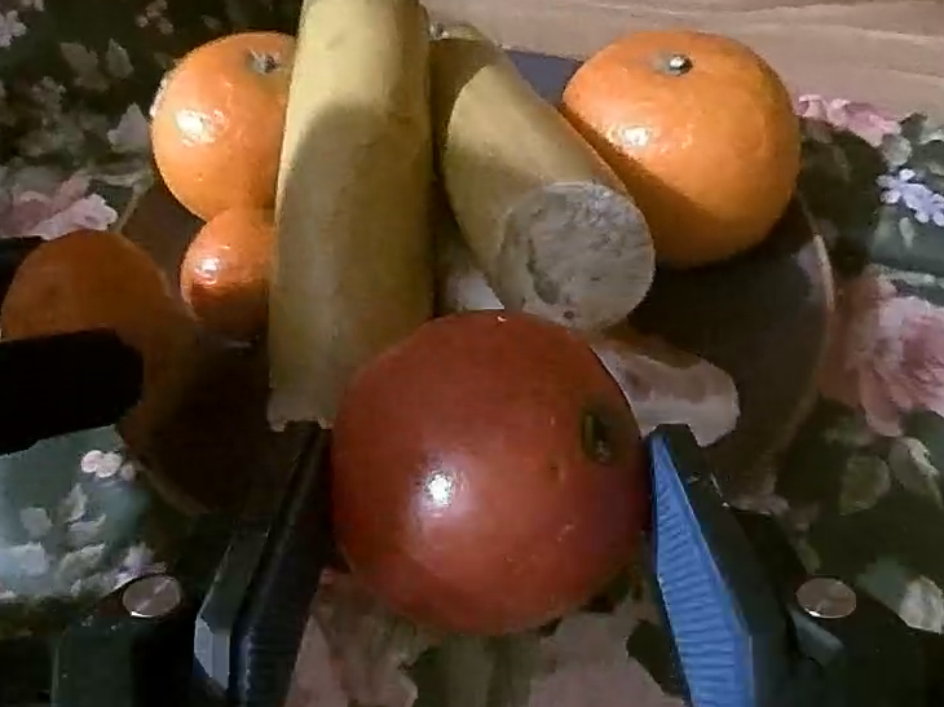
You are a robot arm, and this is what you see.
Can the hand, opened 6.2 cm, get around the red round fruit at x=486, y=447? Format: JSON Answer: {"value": true}
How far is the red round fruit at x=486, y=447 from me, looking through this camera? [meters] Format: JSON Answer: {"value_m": 0.101}
